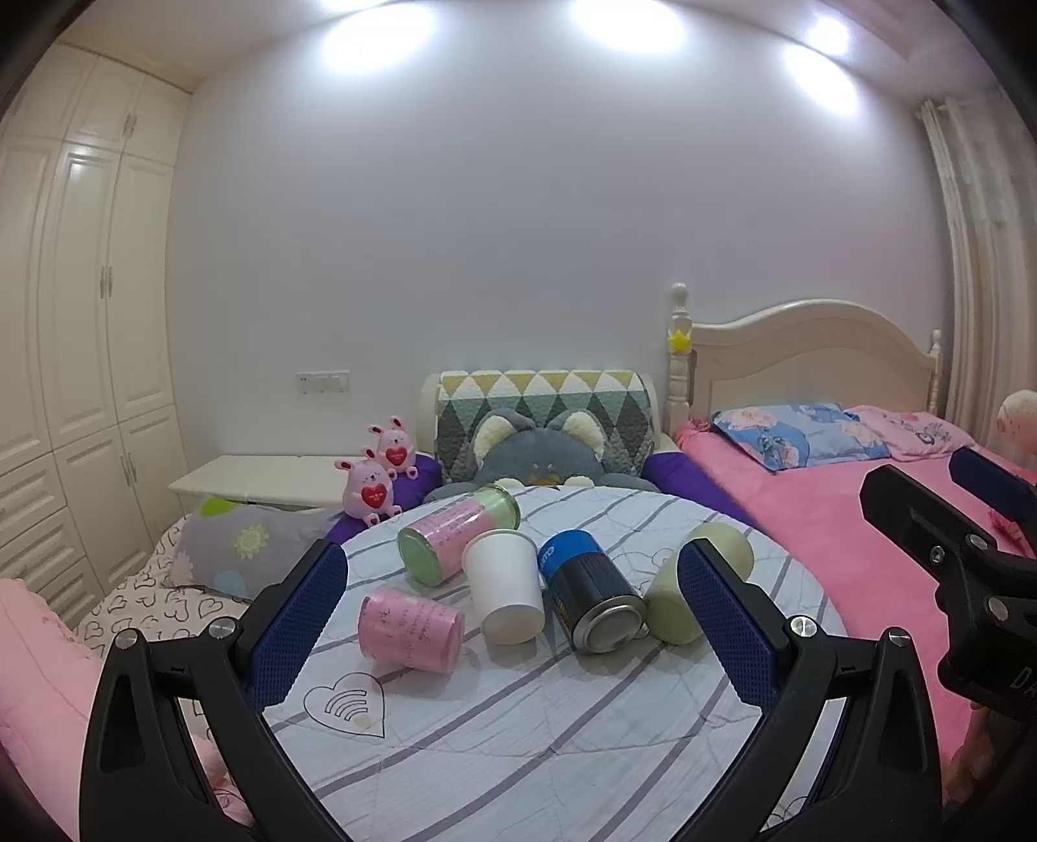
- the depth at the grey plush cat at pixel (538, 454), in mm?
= 1041
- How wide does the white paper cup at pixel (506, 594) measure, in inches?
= 2.3
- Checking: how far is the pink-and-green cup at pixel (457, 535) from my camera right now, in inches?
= 15.0
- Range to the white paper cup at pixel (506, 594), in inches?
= 11.5
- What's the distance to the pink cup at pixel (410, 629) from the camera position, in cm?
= 25.0
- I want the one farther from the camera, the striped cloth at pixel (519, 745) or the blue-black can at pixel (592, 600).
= blue-black can
